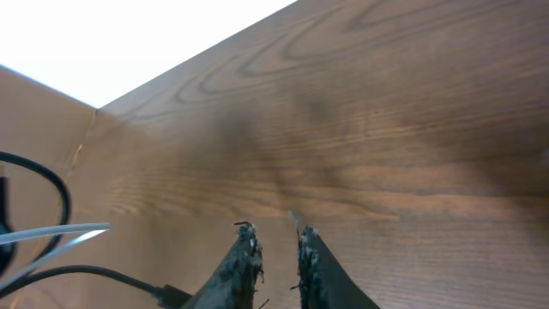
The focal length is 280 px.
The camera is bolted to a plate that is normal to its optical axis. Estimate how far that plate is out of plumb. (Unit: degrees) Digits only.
46
